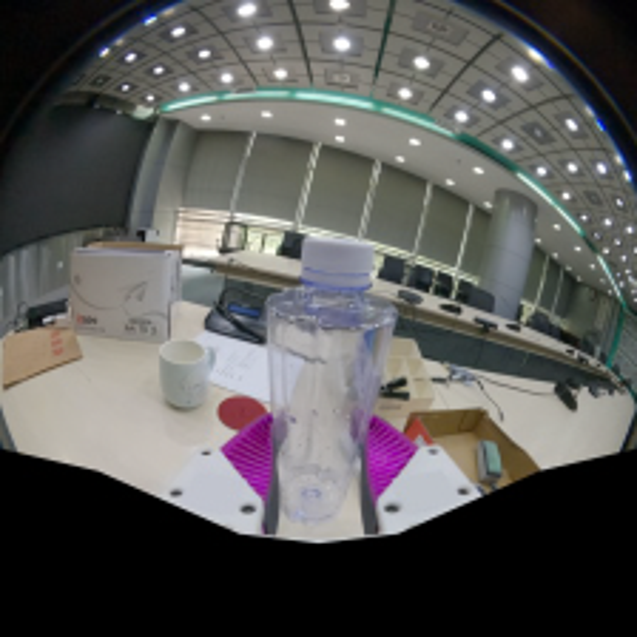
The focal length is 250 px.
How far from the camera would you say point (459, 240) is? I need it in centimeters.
roughly 521.5cm

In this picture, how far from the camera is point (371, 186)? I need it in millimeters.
roughly 4689mm

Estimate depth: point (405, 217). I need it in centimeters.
roughly 498.0cm

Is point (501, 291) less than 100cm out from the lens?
no

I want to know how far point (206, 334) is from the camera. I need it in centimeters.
roughly 63.3cm

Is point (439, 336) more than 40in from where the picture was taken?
yes

